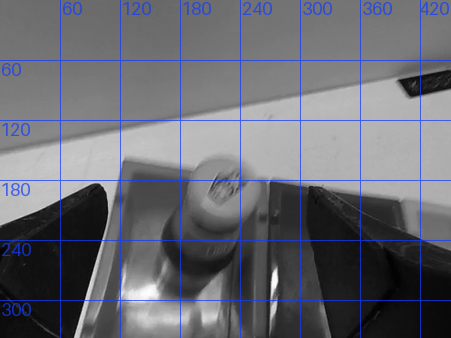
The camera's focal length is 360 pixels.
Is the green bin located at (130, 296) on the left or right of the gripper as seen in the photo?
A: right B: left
B
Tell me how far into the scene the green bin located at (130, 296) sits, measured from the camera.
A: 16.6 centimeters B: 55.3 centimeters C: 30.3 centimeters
C
